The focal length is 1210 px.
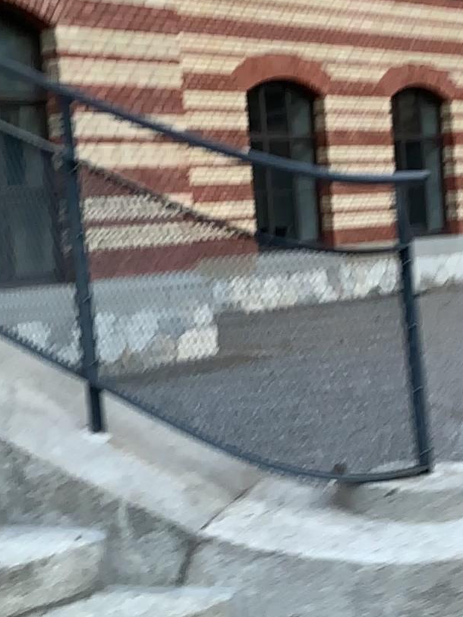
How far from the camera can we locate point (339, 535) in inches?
123

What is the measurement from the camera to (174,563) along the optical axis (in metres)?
3.12

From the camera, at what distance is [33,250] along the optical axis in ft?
12.0

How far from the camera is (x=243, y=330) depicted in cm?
340

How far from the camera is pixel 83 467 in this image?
3272 mm

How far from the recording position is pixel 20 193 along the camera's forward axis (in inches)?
145

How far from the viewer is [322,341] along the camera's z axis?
3380 mm

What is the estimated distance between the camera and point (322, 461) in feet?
11.1

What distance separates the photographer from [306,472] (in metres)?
3.43
